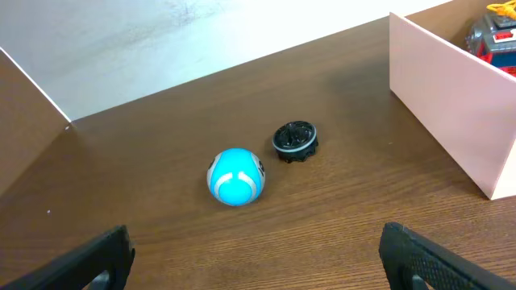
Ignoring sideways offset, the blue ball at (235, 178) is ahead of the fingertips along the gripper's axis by 5.5 in.
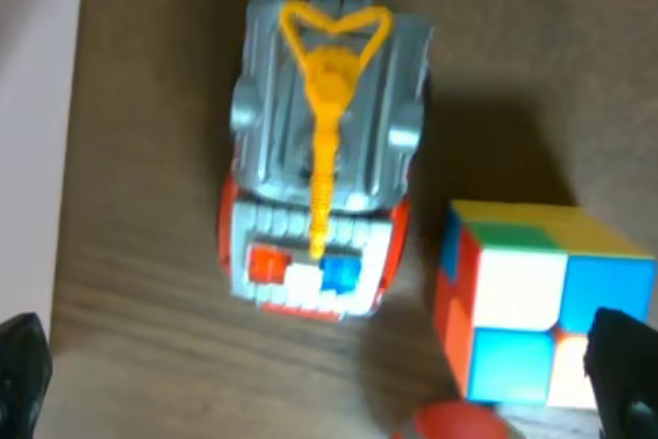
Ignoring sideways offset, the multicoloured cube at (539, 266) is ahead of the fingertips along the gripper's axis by 2.1 in.
